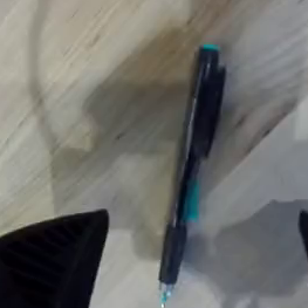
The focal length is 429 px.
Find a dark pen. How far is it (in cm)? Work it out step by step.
Position in the image: (193, 165)
Edge pixels: (169, 296), (215, 45)
Size in the image = √((215 - 169)² + (296 - 45)²) = 255 px
Actual size ≈ 14.1 cm
Depth = focal length · actual size / size in the image = 429 · 14.1 / 255 = 23.7 cm
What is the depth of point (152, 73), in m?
0.218
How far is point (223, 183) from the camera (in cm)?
23.2
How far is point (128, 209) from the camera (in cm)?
23.7
